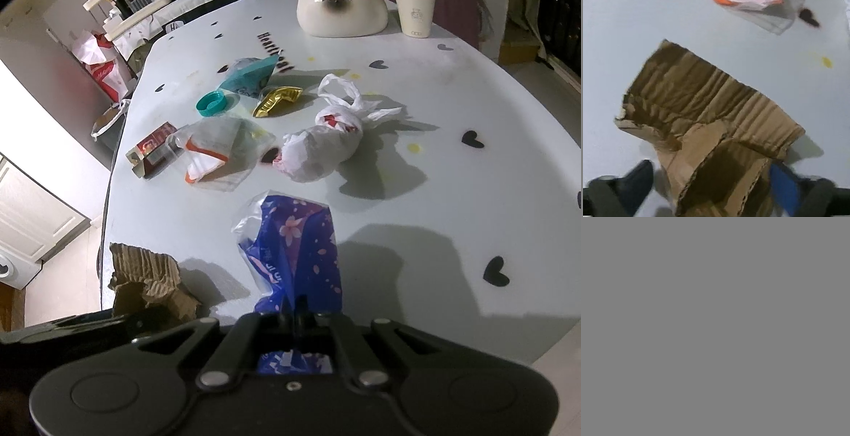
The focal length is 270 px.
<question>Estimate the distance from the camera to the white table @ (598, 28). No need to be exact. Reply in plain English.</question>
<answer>I'd say 197 millimeters.</answer>
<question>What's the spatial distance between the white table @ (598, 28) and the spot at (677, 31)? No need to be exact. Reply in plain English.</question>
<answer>67 millimeters</answer>
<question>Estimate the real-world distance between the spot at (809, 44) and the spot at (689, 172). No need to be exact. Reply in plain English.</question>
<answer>approx 196 millimeters</answer>
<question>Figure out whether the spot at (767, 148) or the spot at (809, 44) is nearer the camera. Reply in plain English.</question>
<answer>The spot at (767, 148) is closest.</answer>
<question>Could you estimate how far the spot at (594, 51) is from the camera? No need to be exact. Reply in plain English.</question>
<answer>Looks like 188 millimeters.</answer>
